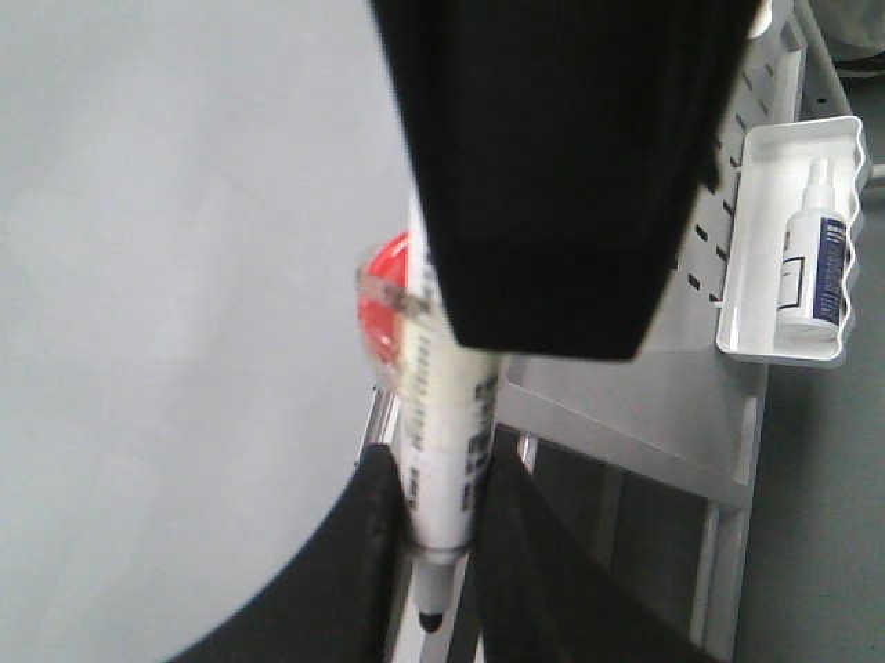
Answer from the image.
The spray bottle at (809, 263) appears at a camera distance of 486mm.
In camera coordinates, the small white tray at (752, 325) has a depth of 516mm.
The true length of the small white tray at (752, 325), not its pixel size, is 195mm.
